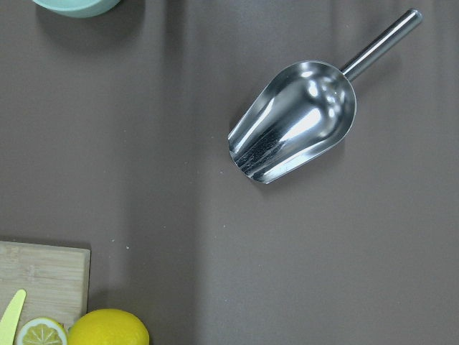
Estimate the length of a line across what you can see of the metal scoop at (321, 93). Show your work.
Actual size ≈ 22.0 cm
Edges: (243, 173), (394, 21)
Apparent size = √((394 − 243)² + (173 − 21)²) = 214 px
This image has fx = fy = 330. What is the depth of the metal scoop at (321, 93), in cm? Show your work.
Depth = focal length × actual size / apparent size = 330 × 22.0 / 214 = 33.9 cm
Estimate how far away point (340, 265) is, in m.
0.38
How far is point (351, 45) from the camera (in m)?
0.39
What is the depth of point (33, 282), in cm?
38.2
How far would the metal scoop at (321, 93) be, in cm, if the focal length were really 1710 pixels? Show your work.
Depth = focal length × actual size / apparent size = 1710 × 22.0 / 214 = 175.8 cm
